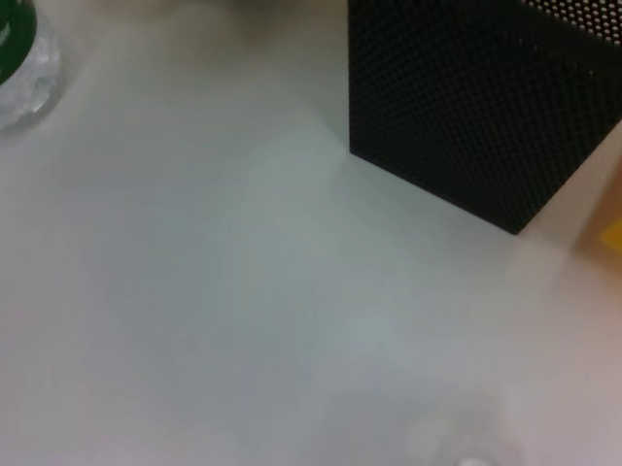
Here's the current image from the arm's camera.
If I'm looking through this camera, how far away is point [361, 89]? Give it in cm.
I'd estimate 18.3 cm.

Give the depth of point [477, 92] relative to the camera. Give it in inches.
Point [477, 92] sits about 6.0 in away.

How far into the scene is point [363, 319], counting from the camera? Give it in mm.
209 mm from the camera.

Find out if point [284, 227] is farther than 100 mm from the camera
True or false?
true

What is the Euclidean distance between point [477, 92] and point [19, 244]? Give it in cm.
Somewhere around 17.5 cm.

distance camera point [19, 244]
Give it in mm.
It's 225 mm away.

